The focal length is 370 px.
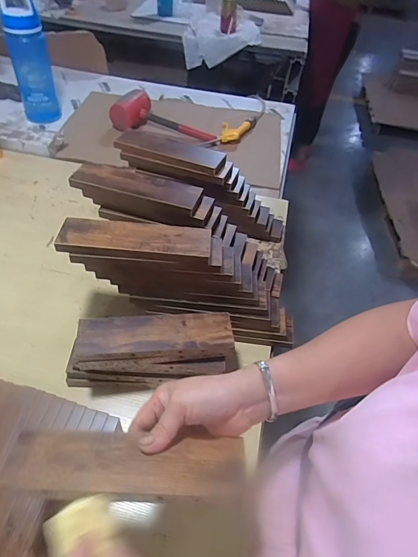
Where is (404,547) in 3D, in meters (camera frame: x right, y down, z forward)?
(0.113, 0.157, 0.206)

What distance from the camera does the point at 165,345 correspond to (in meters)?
0.50

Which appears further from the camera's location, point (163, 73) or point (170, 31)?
point (163, 73)

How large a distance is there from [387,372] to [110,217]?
484 mm

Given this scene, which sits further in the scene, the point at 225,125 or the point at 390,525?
the point at 225,125

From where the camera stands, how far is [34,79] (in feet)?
3.54

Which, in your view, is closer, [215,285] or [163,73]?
[215,285]

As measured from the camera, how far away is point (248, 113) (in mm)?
1339

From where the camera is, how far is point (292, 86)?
2.02 meters

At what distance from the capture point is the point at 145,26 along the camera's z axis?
194.3 centimetres

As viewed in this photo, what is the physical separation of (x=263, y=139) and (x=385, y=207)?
67.54 inches

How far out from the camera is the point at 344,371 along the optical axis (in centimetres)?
36.8

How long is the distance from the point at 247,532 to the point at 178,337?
24.6 cm

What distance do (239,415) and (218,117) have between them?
121.5 centimetres

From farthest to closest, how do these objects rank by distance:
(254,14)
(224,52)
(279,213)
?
(254,14) > (224,52) > (279,213)

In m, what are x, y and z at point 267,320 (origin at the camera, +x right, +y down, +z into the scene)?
(0.091, 0.069, 0.584)

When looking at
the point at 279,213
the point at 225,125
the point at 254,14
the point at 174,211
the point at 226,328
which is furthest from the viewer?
the point at 254,14

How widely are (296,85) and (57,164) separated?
149.7 centimetres

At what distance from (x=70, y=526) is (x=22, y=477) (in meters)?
0.06

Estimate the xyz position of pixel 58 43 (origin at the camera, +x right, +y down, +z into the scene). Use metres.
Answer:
(-0.558, -0.853, 1.416)

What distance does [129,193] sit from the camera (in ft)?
1.98

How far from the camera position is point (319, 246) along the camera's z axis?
7.192ft

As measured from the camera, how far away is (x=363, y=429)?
0.27 meters
